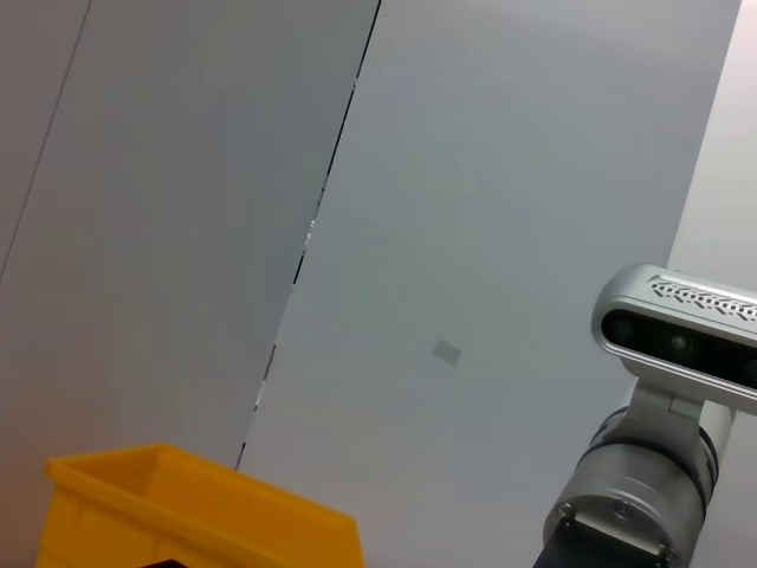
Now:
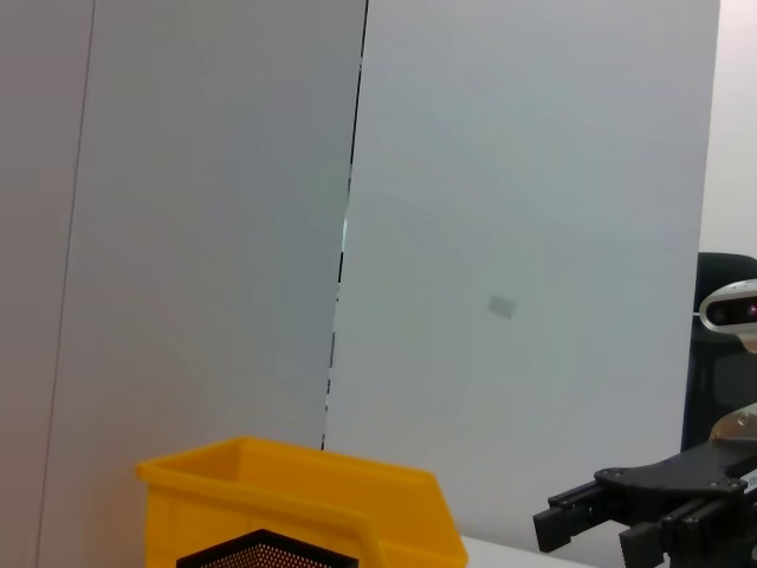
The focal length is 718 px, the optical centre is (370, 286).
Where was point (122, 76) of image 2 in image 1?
[114, 48]
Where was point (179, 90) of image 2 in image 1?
[169, 74]
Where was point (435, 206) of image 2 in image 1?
[402, 239]
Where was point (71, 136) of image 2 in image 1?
[47, 102]
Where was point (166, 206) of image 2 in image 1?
[131, 191]
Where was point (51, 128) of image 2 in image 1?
[27, 89]
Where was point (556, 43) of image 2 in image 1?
[550, 105]
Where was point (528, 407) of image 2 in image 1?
[453, 457]
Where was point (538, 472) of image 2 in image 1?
[451, 524]
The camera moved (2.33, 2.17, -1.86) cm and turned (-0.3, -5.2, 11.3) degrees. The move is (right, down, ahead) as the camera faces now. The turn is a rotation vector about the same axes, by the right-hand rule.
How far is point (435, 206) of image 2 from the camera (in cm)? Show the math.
In image 1: (402, 239)
Lens distortion: small
Without the rotation = (402, 239) rotated by (0.3, 5.2, -11.3) degrees = (457, 223)
Shift in x = 457 - 435 = 22 px
Pixels from centre = 457 - 370 = 87 px
Depth = (focal length * move right - pixels from centre * move ahead) / shift = (718 * 2.33 - 87 * (-1.86)) / 22 = (1672.94 - (-161.82)) / 22 = 1834.76 / 22 = 83.4 cm
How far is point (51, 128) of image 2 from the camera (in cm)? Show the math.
In image 1: (27, 89)
Lens distortion: small
Without the rotation = (27, 89) rotated by (0.3, 5.2, -11.3) degrees = (73, 155)
Shift in y = 155 - 128 = 27 px
Pixels from centre = 155 - 286 = -131 px
Depth = (focal length * move down - pixels from centre * move ahead) / shift = (718 * 2.17 - (-131) * (-1.86)) / 27 = (1558.06 - 243.66) / 27 = 1314.4 / 27 = 48.7 cm
